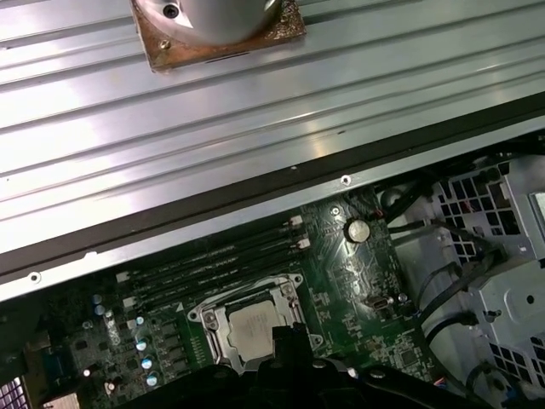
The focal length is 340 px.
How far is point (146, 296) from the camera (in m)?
0.276
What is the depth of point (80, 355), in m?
0.268
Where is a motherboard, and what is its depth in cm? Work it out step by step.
Pixel: (133, 327)
Endpoints: (52, 390), (402, 282)
Size in the image = sqrt((402 - 52)**2 + (390 - 282)**2) = 366 px
Actual size ~ 30.0 cm
Depth = focal length * actual size / size in the image = 340 * 30.0 / 366 = 27.9 cm
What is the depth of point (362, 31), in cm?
35.9
